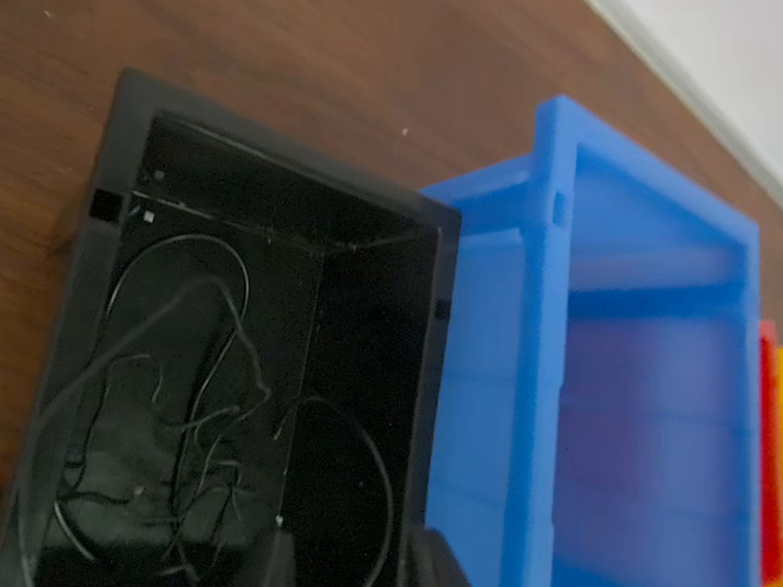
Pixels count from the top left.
Would swinging the camera left bring the blue bin near <593, 480> closer to the middle of the image?
=> no
Were the blue bin near <593, 480> exchanged with an item placed at the very middle of the picture, in which direction, right or left, would the item be carried?
=> right
Would turning the camera to the right make the black bin near <241, 385> drift toward the edge of the frame?
=> yes
